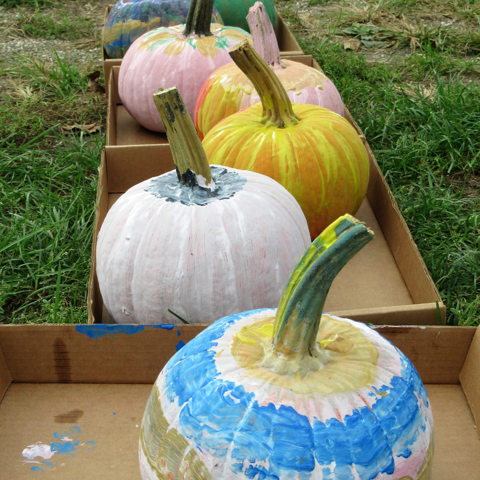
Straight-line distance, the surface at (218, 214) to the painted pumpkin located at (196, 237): 3.1 centimeters.
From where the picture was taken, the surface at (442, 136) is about 123.4 centimeters away.
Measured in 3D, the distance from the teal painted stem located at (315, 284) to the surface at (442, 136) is 70.9 centimeters.
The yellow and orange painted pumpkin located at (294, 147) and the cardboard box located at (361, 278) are 17.2 centimeters apart.
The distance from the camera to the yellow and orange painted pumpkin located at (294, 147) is 89.8 centimeters.
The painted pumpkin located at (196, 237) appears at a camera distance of 77.0 centimeters.
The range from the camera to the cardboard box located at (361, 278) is 94.7 centimeters.
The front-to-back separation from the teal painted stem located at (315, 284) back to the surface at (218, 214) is 18.5 centimeters.
